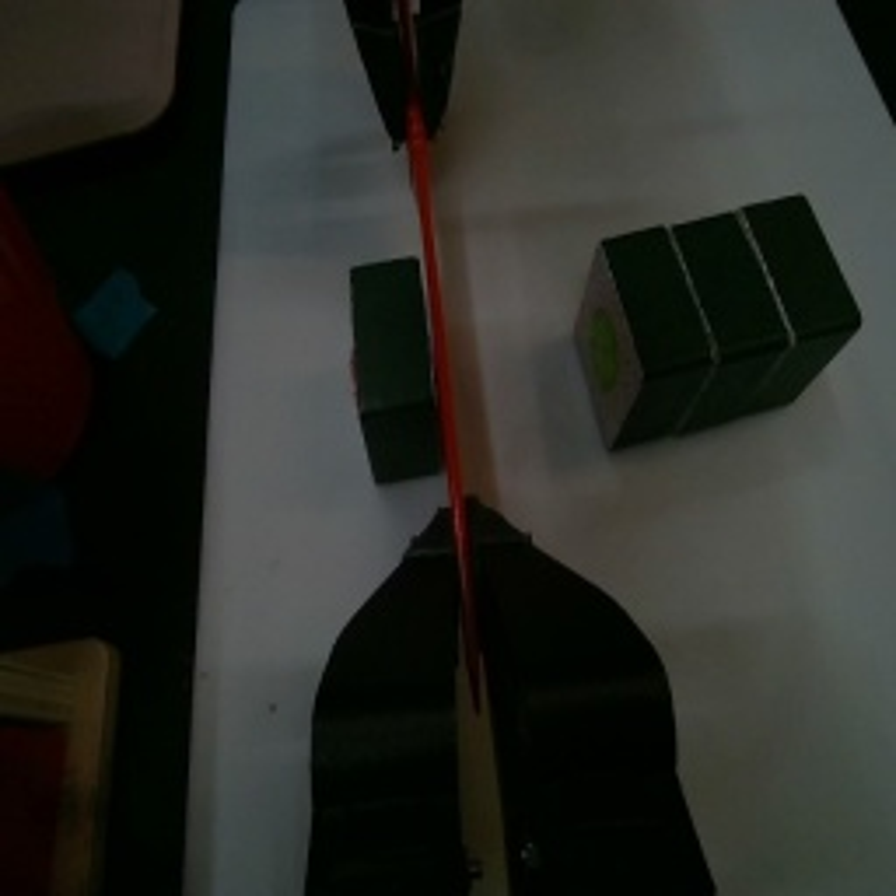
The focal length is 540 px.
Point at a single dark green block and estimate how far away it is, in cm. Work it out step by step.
Location: (397, 365)
Edge pixels: (356, 375), (429, 366)
Size in the image = sqrt((429 - 356)^2 + (375 - 366)^2) = 74 px
True size ≈ 2.0 cm
Distance = focal length * true size / size in the image = 540 * 2.0 / 74 = 14.6 cm
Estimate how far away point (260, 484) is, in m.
0.180
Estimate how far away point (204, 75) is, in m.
0.236
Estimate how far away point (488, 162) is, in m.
0.217
